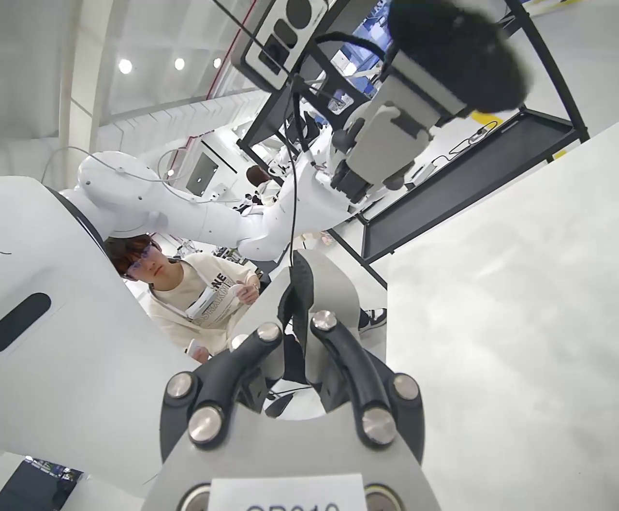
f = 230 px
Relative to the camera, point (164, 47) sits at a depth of 306.5 cm.
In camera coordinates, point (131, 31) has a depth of 252.9 cm.
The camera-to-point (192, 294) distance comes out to 74.7 cm.
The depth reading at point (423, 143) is 12.9 cm.
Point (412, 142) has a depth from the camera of 13.0 cm.
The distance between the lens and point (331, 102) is 19.9 cm.
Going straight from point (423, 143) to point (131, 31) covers 410.0 cm.
